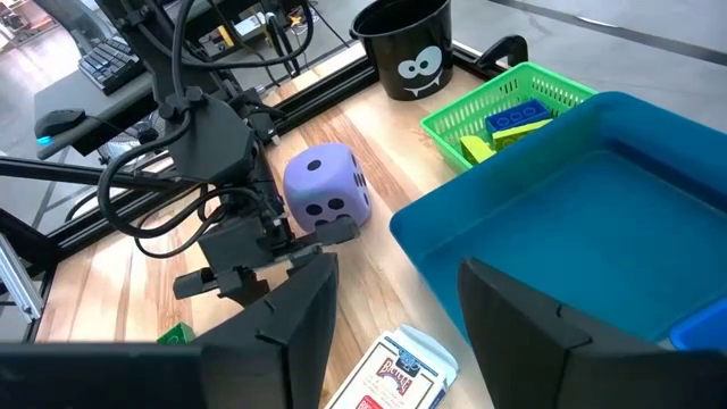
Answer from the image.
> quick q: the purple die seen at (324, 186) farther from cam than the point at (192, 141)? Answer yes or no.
Yes.
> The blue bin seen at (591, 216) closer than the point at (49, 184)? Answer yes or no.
Yes.
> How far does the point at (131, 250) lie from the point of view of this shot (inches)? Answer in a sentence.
In this image, the depth of the point at (131, 250) is roughly 22.0 inches.
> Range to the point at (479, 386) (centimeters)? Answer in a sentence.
The camera is separated from the point at (479, 386) by 28.2 centimeters.
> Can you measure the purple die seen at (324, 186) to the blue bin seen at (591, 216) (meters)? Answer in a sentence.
Measured in 3D, the distance from the purple die seen at (324, 186) to the blue bin seen at (591, 216) is 0.257 meters.
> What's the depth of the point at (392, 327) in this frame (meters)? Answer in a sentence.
The camera sees the point at (392, 327) at a depth of 0.337 meters.
